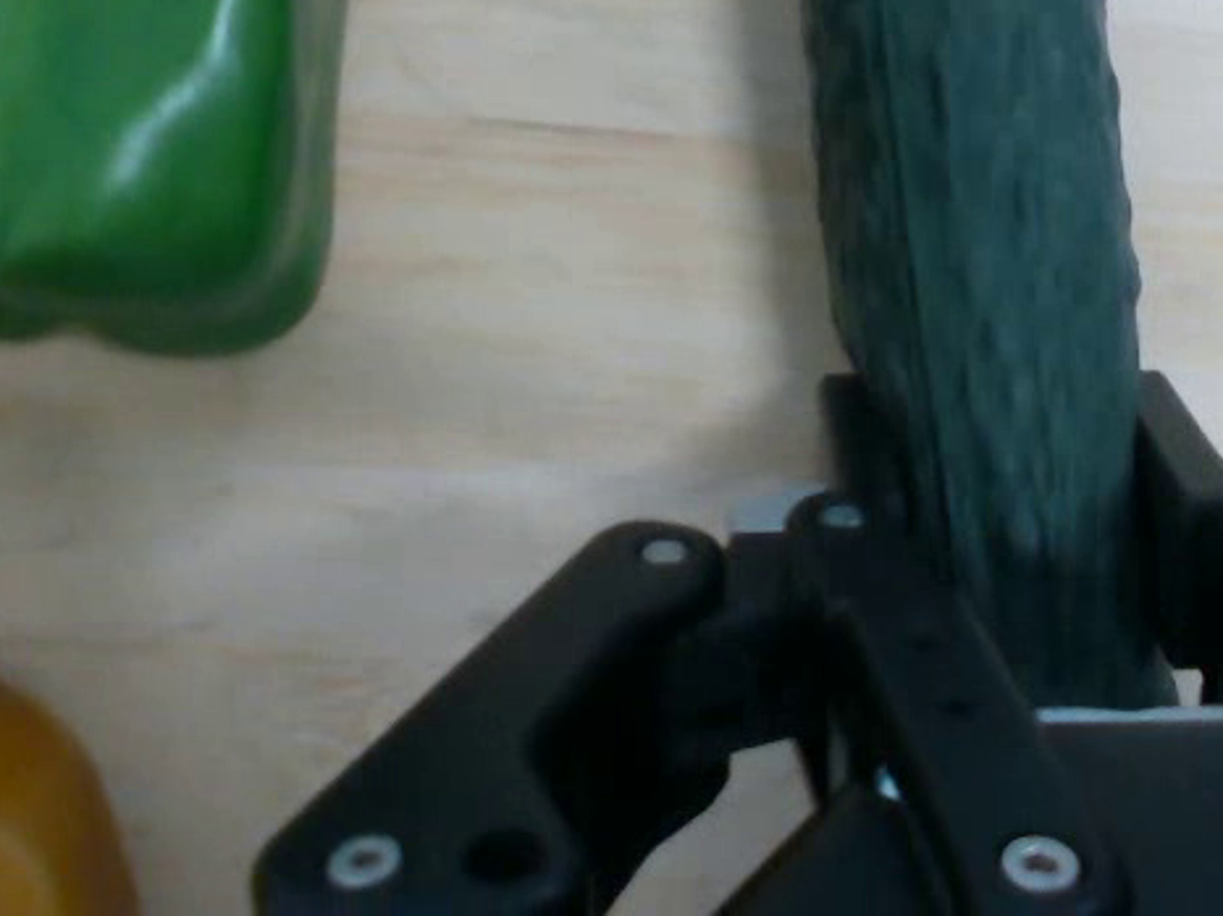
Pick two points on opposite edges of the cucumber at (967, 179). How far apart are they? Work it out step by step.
True span ≈ 3.5 cm
Edges: (820, 196), (1122, 163)
Apparent span = √((1122 − 820)² + (196 − 163)²) = 304 px
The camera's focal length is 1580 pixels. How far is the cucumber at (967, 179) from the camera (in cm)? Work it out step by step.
Depth = focal length × true span ÷ apparent span = 1580 × 3.5 ÷ 304 = 18.2 cm
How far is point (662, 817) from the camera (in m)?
0.142
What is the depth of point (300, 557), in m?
0.200
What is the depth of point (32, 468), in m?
0.199
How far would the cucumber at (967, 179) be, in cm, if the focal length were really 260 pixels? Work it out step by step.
Depth = focal length × true span ÷ apparent span = 260 × 3.5 ÷ 304 = 3.0 cm
